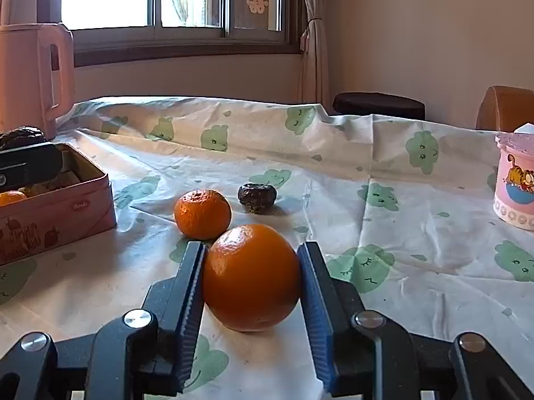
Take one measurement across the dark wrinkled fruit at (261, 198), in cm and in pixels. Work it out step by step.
True size ≈ 3.5 cm
Opposite edges: (238, 198), (275, 198)
Size in the image = 275 − 238 = 37 px
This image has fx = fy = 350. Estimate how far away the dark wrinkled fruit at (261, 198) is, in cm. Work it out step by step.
Distance from the camera = focal length × true size ÷ size in the image = 350 × 3.5 ÷ 37 = 33.1 cm
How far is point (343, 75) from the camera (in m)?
2.596
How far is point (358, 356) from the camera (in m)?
0.068
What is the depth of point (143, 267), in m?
0.241
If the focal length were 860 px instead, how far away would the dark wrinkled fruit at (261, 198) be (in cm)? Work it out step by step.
Distance from the camera = focal length × true size ÷ size in the image = 860 × 3.5 ÷ 37 = 81.4 cm
